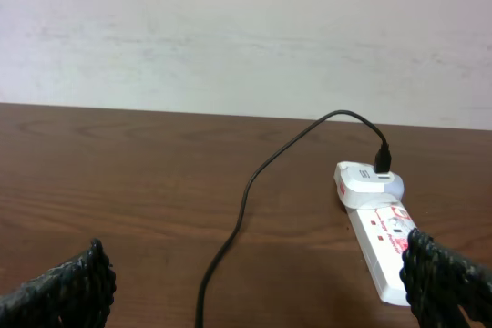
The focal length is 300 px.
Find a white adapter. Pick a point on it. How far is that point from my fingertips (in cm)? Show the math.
Where the fingertips would meet: at (250, 271), depth ≈ 9.5 cm
White adapter: at (369, 190), depth ≈ 33.1 cm
Ahead = object depth - fingertip depth = 33.1 - 9.5 = 23.6 cm
Right of the fingertips ≈ 13.3 cm
Down from the fingertips ≈ -0.3 cm
Straight-line distance = √(ahead² + right² + down²) = √(23.6² + 13.3² + (-0.3)²) = 27.1 cm
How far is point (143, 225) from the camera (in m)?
0.34
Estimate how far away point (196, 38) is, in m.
0.54
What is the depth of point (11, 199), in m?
0.37
